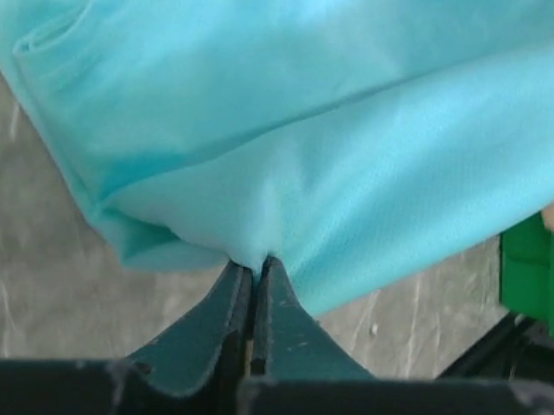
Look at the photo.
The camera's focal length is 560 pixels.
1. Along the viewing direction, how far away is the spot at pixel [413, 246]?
Roughly 16.4 centimeters.
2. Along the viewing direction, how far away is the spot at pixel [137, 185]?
Roughly 19.7 centimeters.
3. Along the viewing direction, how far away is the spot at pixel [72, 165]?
Roughly 22.5 centimeters.
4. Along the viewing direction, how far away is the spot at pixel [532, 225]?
Roughly 45.0 centimeters.
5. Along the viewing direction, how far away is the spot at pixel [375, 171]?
Roughly 16.5 centimeters.
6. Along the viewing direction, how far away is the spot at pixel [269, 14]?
Roughly 25.7 centimeters.
